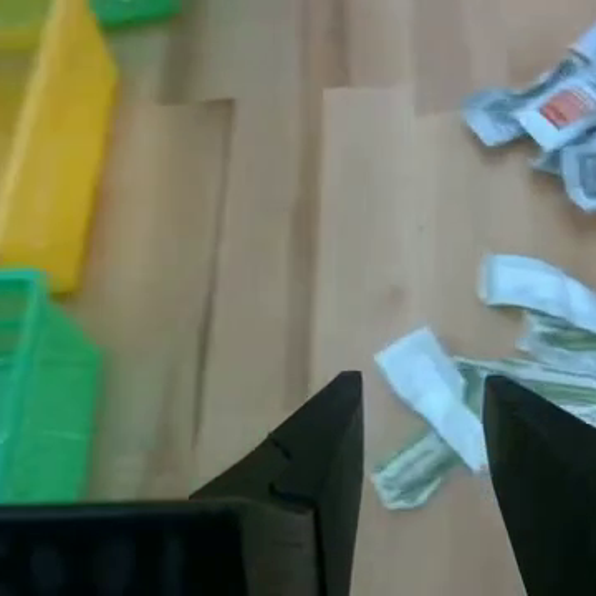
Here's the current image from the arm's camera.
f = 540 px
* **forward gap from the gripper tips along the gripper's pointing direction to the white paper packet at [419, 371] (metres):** 0.084
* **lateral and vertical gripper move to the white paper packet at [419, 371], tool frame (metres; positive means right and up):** [0.005, -0.037]
